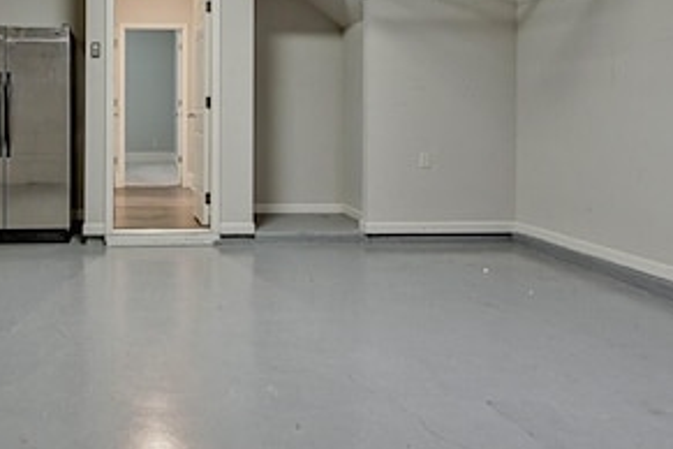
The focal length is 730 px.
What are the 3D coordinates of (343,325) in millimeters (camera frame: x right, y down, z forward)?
(6, 472, 3700)

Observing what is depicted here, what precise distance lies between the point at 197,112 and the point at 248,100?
1224 mm

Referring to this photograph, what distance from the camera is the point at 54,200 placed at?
18.1 feet

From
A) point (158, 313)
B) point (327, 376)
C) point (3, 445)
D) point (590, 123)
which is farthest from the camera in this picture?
point (590, 123)

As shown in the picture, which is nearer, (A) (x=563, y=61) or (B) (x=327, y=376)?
(B) (x=327, y=376)

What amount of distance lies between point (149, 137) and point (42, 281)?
896 centimetres

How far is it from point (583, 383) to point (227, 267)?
245 cm

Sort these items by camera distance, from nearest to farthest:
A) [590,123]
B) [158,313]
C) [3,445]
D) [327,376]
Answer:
1. [3,445]
2. [327,376]
3. [158,313]
4. [590,123]

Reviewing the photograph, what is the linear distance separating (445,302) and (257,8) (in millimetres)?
3474

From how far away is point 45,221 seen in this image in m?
5.52

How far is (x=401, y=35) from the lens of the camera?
5.94m

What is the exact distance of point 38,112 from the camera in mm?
5392

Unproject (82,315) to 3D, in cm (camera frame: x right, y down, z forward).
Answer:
(-128, 46, 357)

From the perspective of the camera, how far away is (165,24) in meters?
8.13

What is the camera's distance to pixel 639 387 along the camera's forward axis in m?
3.12

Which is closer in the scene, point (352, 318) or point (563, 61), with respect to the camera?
point (352, 318)

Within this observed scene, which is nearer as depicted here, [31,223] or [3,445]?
[3,445]

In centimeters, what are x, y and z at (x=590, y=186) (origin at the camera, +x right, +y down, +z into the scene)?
(164, -29, 533)

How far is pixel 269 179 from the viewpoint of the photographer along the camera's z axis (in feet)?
22.0

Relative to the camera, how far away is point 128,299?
3.93m

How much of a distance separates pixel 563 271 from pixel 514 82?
68.7 inches

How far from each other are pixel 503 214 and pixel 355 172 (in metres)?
1.21

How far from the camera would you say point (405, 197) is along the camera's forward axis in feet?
20.0
